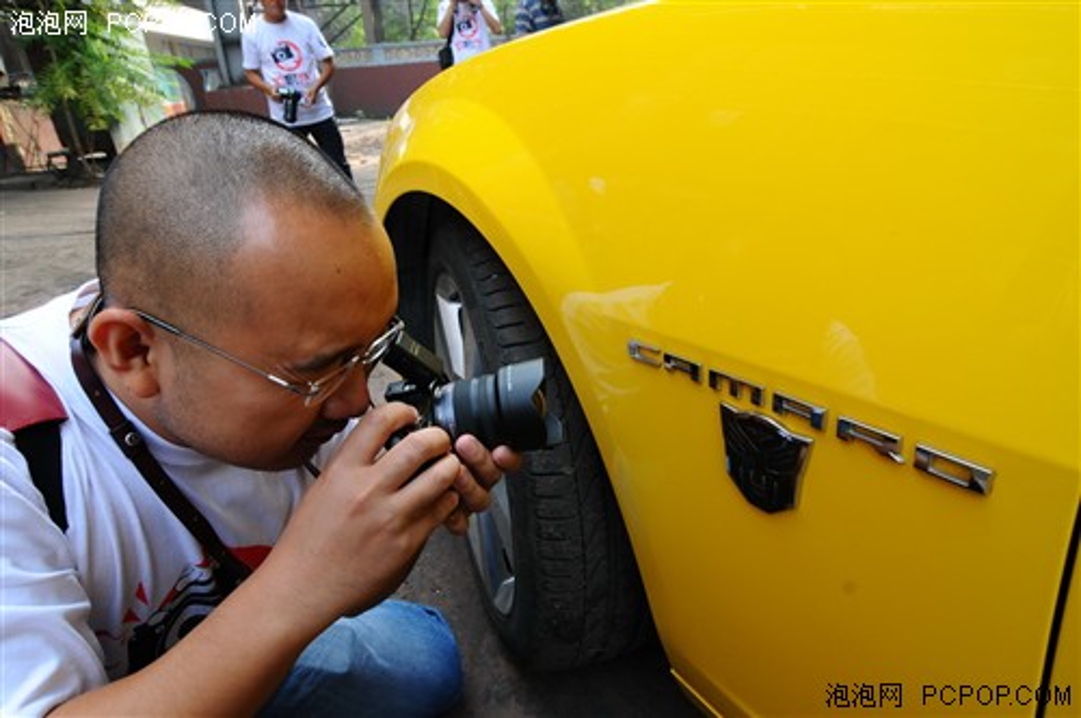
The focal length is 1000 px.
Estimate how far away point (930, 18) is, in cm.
61.9
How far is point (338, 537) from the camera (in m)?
0.673
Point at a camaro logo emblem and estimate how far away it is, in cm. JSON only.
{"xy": [775, 435], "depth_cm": 70.5}
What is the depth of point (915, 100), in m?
0.615
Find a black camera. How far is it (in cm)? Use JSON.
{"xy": [474, 399], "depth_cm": 72.9}
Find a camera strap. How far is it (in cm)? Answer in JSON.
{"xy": [152, 466], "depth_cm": 76.0}
